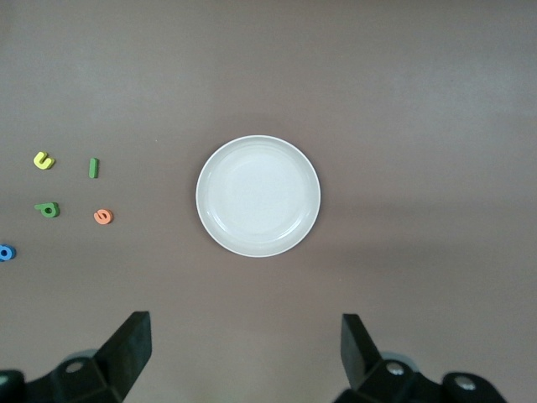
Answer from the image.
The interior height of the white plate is 0.019 meters.
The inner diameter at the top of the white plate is 0.187 meters.
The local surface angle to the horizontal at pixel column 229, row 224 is 12 deg.
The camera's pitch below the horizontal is 78 deg.
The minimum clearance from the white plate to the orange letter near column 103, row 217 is 0.145 meters.
